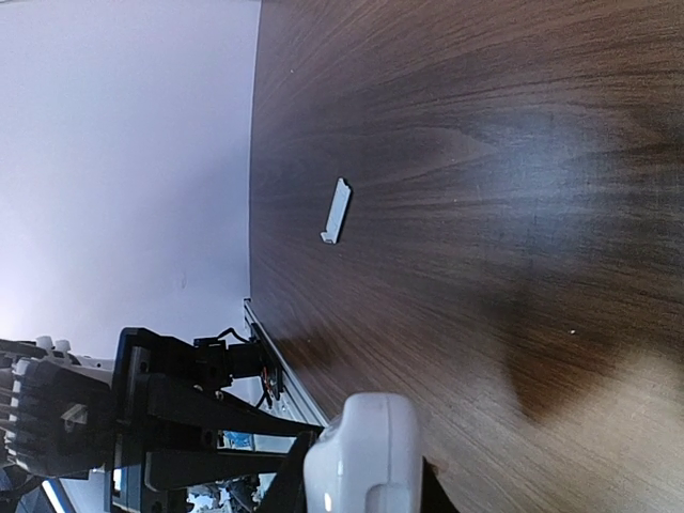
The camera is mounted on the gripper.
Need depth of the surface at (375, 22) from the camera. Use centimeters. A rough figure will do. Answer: about 25 centimeters
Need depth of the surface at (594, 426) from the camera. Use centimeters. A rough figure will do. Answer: about 11 centimeters
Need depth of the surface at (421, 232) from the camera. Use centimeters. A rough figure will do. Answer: about 22 centimeters
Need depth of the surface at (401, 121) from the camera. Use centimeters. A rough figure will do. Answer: about 23 centimeters
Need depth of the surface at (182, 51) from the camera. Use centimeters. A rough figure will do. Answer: about 65 centimeters
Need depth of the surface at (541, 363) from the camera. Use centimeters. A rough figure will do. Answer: about 14 centimeters
